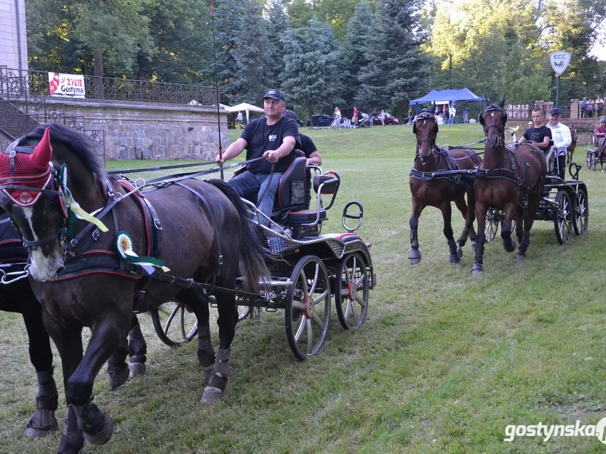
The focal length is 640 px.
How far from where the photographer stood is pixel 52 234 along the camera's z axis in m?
3.32

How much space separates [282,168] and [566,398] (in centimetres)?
325

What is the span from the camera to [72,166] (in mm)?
3618

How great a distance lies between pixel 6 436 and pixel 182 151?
85.7 ft

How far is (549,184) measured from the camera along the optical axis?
10896 mm

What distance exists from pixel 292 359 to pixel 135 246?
2.34 metres

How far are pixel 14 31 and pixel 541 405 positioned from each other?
29897mm

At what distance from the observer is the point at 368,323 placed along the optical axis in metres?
6.80

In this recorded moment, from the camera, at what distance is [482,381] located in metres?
4.69

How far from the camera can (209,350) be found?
550 cm

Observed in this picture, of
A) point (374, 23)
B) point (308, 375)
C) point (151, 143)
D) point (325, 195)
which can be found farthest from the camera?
point (374, 23)

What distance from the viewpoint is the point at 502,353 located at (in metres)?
5.32

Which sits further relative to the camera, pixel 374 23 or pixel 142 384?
pixel 374 23

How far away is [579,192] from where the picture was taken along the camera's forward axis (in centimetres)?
1133

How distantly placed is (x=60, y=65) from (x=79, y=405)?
39062mm

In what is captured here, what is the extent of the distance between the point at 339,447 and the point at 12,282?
2317mm

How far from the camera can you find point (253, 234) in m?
5.44

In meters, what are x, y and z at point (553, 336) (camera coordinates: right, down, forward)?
(2.18, 0.95, 5.65)

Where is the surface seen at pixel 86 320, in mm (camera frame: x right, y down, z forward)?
(-1234, 530, 3644)

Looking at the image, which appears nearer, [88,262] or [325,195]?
[88,262]

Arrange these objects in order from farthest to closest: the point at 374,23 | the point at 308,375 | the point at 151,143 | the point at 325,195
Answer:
1. the point at 374,23
2. the point at 151,143
3. the point at 325,195
4. the point at 308,375

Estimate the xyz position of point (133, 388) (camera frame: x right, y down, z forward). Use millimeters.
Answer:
(-1396, 1328, 5282)

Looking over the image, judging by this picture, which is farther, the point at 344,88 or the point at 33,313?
the point at 344,88
